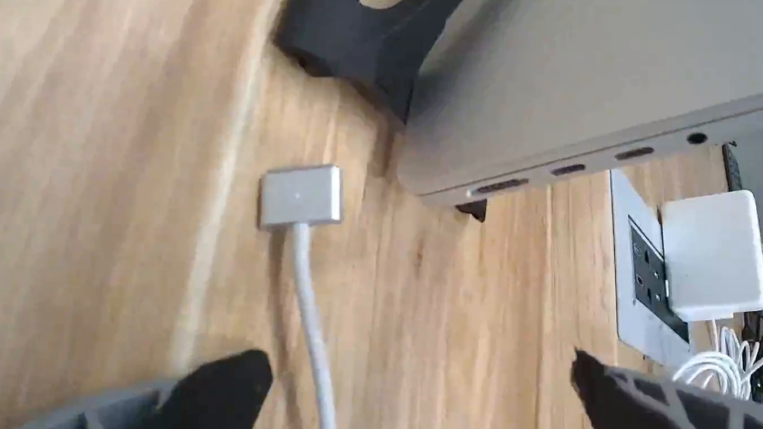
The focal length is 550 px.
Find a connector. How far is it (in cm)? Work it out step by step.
Location: (302, 195)
Endpoints: (260, 200), (340, 193)
Apparent span = √((340 - 260)² + (200 - 193)²) = 80 px
True span ≈ 1.9 cm
Distance from the camera = focal length × true span / apparent span = 550 × 1.9 / 80 = 13.1 cm
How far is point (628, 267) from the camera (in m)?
0.354
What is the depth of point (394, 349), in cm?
15.5
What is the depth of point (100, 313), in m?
0.092
